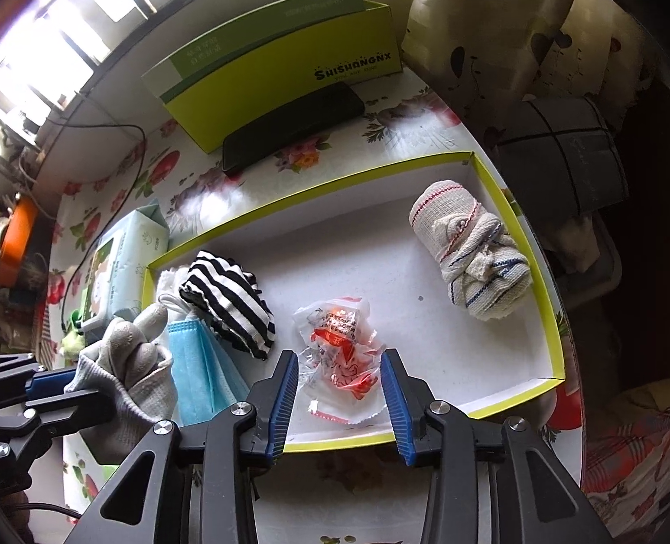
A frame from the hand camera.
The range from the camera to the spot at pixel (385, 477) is 0.126m.
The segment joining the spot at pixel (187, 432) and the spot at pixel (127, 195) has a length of 0.470m.
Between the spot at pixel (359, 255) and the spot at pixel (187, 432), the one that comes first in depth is the spot at pixel (187, 432).
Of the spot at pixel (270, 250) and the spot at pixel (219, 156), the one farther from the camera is the spot at pixel (219, 156).
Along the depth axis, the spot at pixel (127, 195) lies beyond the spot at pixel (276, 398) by 0.268m.
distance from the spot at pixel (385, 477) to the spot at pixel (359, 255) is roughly 0.148m
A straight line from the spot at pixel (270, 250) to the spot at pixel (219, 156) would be 0.180m long.
